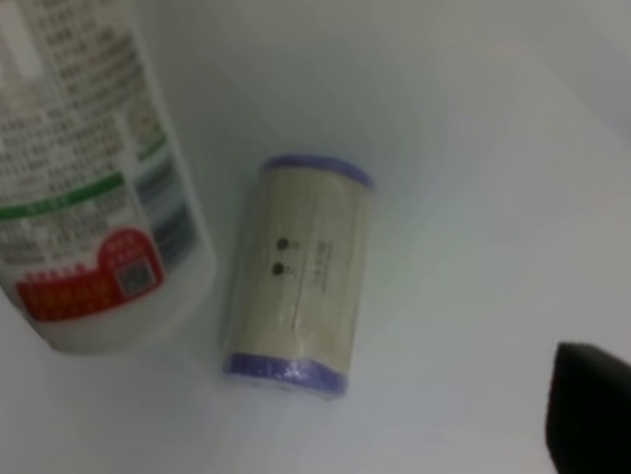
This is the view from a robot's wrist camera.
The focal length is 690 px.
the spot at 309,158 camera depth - 347 millimeters
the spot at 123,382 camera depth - 366 millimeters
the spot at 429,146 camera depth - 413 millimeters
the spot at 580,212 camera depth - 405 millimeters
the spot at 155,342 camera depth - 372 millimeters
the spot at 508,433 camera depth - 367 millimeters
